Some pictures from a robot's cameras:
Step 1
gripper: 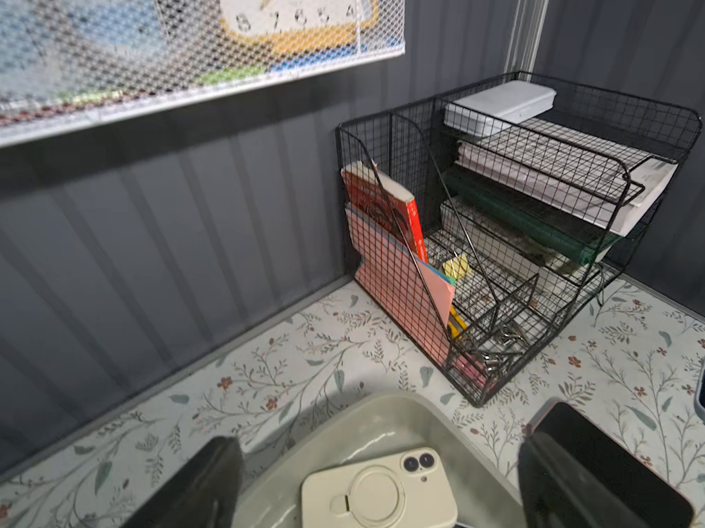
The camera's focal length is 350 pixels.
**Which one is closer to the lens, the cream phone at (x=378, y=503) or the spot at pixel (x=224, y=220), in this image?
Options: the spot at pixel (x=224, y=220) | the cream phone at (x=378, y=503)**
the cream phone at (x=378, y=503)

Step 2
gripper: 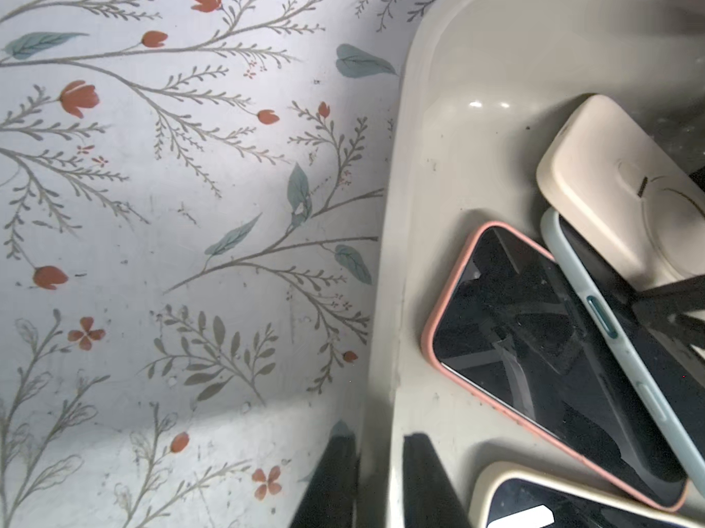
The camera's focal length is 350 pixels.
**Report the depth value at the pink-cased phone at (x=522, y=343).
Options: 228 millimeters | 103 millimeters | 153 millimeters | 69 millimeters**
153 millimeters

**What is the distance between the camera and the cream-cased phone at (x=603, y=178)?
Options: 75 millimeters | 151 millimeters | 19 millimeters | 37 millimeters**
151 millimeters

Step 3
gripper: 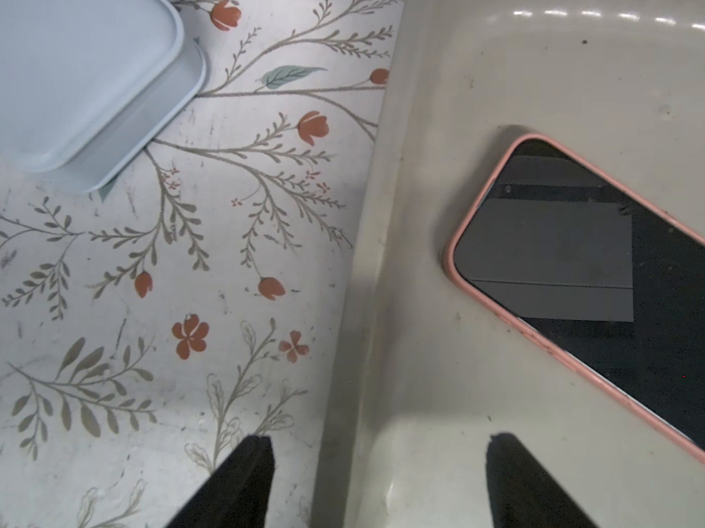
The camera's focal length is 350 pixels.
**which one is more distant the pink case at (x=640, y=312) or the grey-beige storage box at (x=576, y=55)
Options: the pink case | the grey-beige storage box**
the grey-beige storage box

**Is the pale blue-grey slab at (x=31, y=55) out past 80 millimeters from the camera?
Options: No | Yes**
Yes

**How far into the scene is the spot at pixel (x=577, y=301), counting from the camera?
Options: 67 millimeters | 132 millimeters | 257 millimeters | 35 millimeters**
132 millimeters

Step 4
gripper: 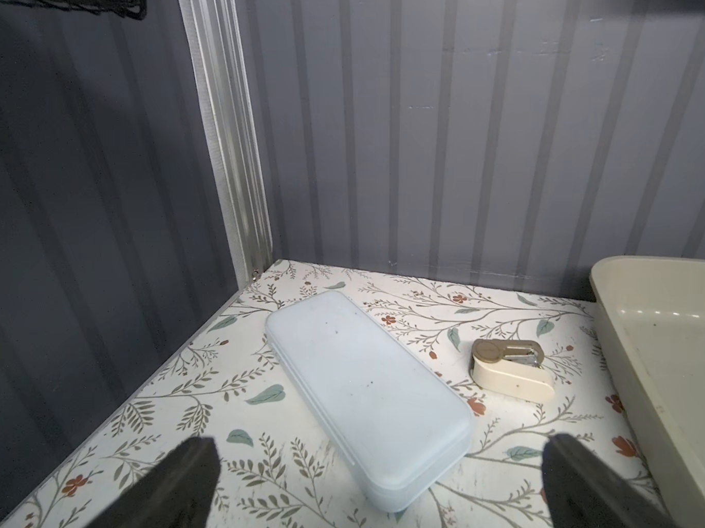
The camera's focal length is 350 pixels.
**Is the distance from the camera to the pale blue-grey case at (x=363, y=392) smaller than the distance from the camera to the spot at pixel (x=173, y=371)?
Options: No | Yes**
Yes

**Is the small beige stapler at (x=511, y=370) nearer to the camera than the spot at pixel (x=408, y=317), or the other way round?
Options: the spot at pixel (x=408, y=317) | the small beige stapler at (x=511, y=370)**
the small beige stapler at (x=511, y=370)

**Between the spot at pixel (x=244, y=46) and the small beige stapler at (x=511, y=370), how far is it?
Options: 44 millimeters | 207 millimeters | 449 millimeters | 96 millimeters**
449 millimeters

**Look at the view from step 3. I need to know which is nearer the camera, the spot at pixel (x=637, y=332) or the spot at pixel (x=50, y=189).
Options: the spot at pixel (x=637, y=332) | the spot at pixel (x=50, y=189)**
the spot at pixel (x=637, y=332)

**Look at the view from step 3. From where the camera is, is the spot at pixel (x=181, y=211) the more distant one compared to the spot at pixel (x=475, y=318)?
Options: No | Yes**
Yes

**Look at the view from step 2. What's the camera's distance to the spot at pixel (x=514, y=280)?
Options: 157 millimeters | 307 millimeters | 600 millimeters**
157 millimeters

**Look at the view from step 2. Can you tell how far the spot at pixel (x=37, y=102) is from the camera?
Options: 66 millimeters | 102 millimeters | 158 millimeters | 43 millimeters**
158 millimeters

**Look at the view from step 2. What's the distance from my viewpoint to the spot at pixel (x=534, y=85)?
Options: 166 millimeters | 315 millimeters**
166 millimeters

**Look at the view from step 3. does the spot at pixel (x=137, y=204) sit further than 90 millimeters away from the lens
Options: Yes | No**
Yes

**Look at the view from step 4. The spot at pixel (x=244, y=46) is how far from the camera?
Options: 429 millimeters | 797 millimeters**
429 millimeters

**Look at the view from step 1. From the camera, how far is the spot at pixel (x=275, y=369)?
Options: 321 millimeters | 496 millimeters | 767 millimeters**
496 millimeters

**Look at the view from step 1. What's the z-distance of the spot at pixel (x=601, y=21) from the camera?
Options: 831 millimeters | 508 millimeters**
508 millimeters

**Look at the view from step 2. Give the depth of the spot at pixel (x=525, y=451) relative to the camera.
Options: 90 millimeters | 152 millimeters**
152 millimeters

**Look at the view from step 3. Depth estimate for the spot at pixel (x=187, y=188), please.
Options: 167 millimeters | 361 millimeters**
167 millimeters

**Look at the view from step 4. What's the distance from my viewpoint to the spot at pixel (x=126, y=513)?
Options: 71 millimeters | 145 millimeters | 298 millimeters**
71 millimeters

